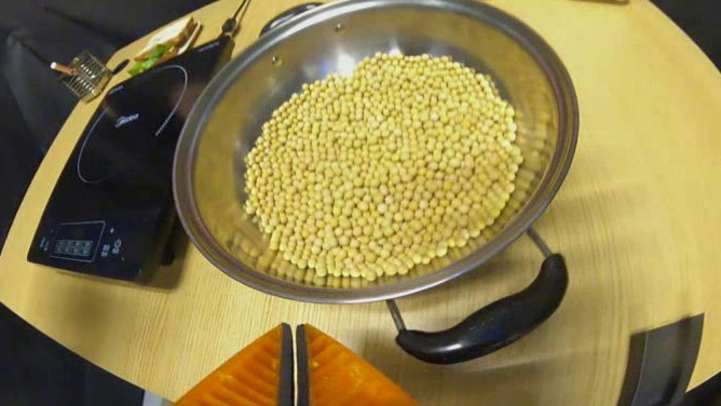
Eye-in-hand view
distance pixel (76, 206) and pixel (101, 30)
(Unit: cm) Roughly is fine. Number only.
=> 77
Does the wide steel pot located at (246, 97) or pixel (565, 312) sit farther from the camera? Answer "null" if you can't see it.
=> wide steel pot located at (246, 97)
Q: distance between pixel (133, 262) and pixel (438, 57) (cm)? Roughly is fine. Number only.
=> 31
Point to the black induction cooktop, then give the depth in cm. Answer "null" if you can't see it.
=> (127, 164), 30 cm
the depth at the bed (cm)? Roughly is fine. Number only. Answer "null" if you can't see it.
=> null
